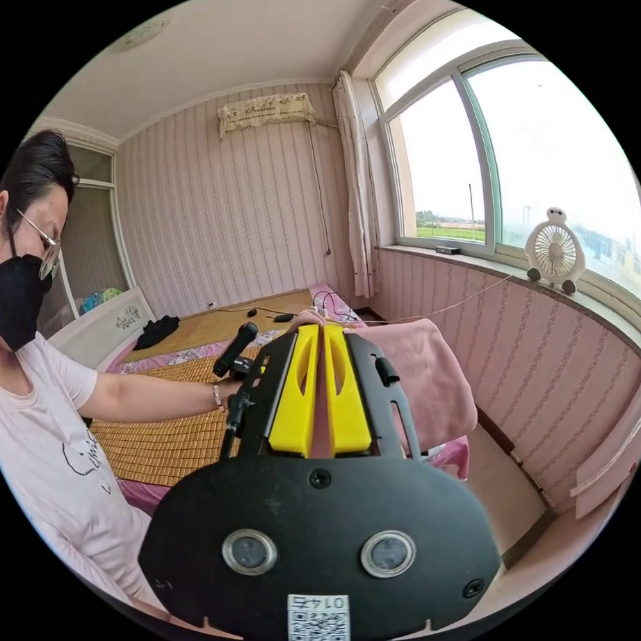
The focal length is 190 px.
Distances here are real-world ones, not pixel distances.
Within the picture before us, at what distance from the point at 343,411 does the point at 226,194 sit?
2386mm

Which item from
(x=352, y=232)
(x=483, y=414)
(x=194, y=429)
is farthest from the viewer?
(x=352, y=232)

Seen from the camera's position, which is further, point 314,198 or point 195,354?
point 314,198

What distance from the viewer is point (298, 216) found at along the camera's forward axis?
198.4 cm

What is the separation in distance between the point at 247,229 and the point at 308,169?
943mm

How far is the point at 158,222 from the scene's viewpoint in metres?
1.600

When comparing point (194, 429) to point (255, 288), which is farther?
point (255, 288)

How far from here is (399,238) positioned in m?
1.830

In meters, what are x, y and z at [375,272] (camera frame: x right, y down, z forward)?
(0.613, -0.538, 2.106)

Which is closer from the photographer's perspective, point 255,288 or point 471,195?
point 471,195

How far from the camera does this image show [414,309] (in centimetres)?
161.4

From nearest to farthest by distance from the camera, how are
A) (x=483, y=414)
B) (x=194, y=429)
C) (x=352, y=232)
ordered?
(x=194, y=429)
(x=483, y=414)
(x=352, y=232)

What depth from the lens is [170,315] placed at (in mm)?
2074

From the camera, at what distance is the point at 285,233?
2.036 meters

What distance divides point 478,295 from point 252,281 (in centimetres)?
214.7

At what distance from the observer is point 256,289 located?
221.9cm

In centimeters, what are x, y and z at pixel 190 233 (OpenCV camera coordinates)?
(-145.6, -98.7, 177.1)

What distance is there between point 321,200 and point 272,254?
2.727 ft

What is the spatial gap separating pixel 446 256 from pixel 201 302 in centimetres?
251.0

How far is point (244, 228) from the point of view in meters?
1.911

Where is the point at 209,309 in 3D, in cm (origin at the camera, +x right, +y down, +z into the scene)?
(-135.8, -14.0, 215.8)

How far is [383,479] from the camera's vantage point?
1.62 inches

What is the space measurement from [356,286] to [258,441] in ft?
7.276
